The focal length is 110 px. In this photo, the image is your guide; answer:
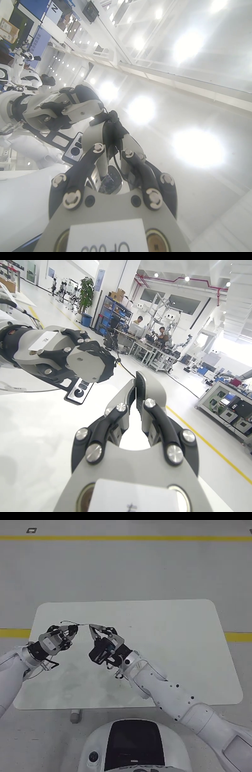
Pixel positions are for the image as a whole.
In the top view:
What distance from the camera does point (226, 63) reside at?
226.5 cm

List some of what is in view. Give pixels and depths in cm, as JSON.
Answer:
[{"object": "ceiling lamps", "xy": [198, 148], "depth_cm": 182.3}]

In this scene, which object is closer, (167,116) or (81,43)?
(167,116)

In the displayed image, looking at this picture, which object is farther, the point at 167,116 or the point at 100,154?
the point at 167,116

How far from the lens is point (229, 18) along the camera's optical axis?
8.334 ft

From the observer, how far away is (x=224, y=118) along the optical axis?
6.865 feet

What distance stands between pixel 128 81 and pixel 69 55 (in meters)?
5.34

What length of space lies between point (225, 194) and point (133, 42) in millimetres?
4689

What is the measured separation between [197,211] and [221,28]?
370.5 centimetres

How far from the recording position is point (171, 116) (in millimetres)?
2592

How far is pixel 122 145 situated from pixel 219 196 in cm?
240.6

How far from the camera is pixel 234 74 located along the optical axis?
6.720 ft

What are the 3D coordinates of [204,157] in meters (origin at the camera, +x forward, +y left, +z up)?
(1.773, -1.187, -0.474)

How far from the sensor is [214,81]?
2.03m

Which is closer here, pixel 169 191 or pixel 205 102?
pixel 169 191

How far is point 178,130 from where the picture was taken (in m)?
2.36

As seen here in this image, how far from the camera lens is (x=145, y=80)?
3.27 metres

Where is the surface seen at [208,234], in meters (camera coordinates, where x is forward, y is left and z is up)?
(1.552, -1.091, -1.447)
